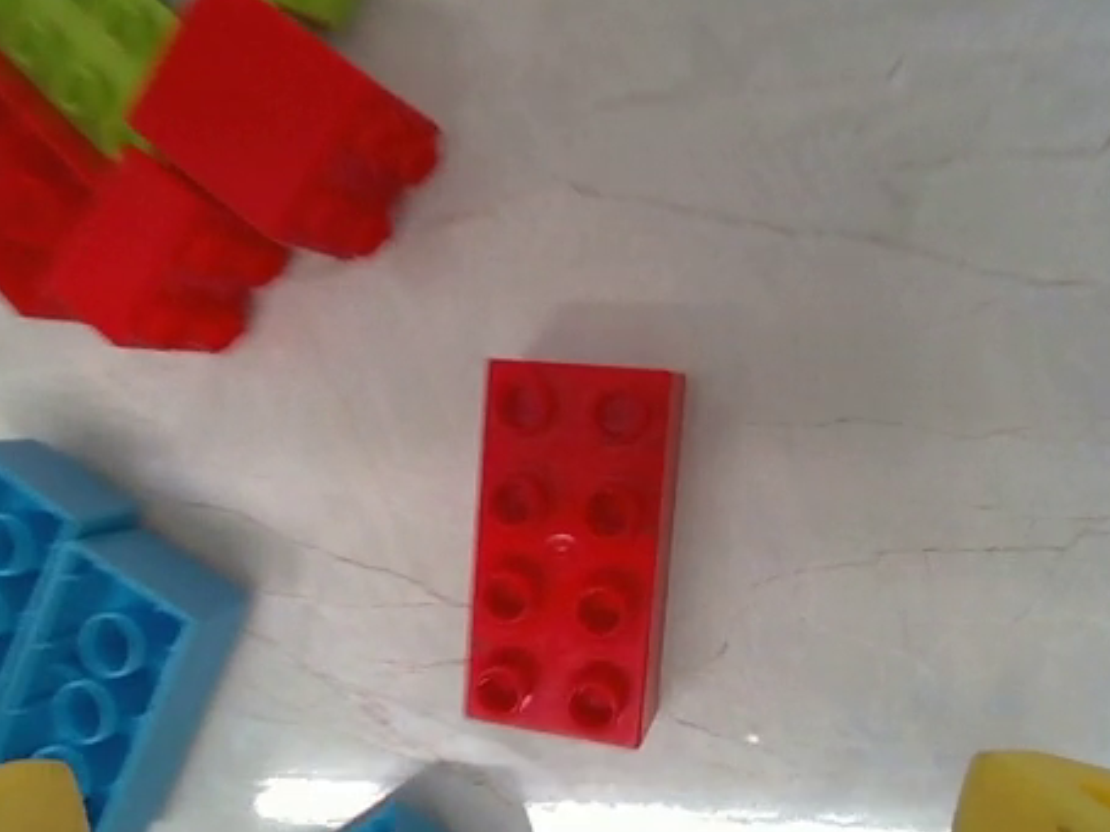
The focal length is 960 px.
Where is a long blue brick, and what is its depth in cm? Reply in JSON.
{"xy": [135, 625], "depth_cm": 18.6}
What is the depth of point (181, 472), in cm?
20.6
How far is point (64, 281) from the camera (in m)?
0.175
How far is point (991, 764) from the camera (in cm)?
8.7
